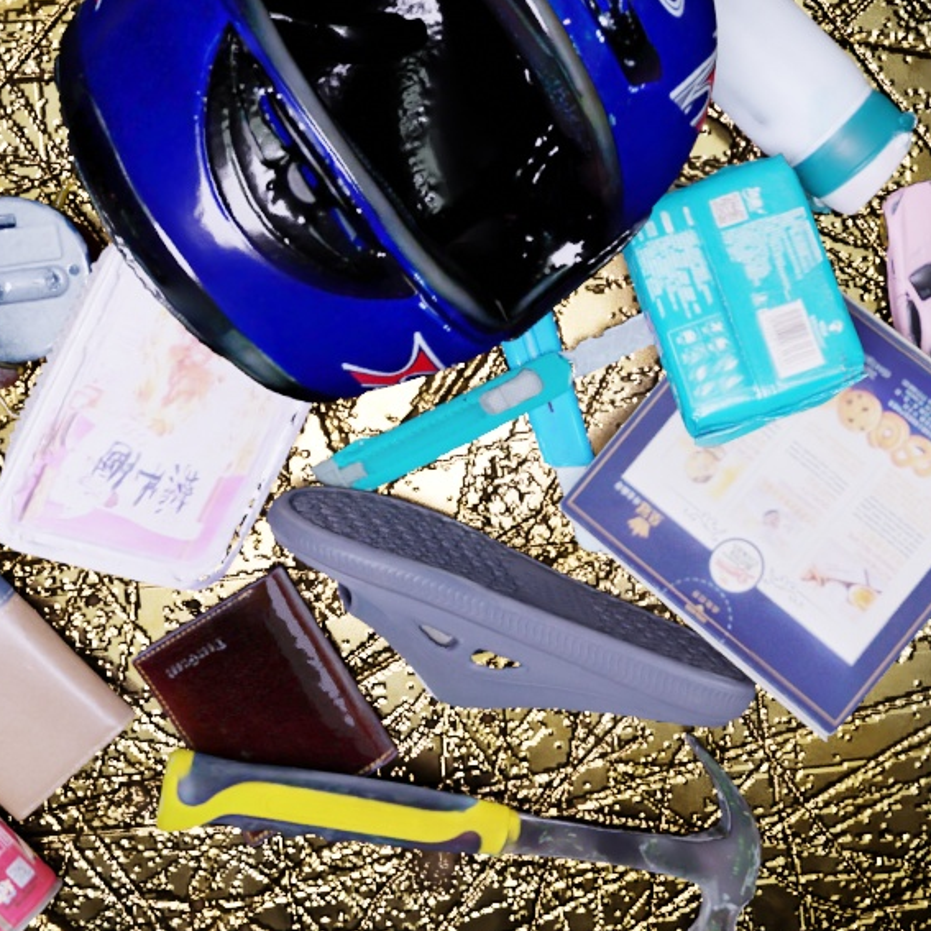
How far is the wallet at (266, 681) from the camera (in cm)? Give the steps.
Edges: (256, 578), (379, 770)
True span across the view ≈ 12.3 cm
Span in the image = √((379 - 256)² + (770 - 578)²) = 228 px
Focal length ≈ 1510 px
Distance from the camera = focal length · true span / span in the image = 1510 · 12.3 / 228 = 81.5 cm
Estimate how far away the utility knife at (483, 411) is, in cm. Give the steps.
Edges: (366, 489), (642, 313)
True span across the view ≈ 17.2 cm
Span in the image = √((642 - 366)² + (489 - 313)²) = 327 px
Distance from the camera = focal length · true span / span in the image = 1510 · 17.2 / 327 = 79.4 cm
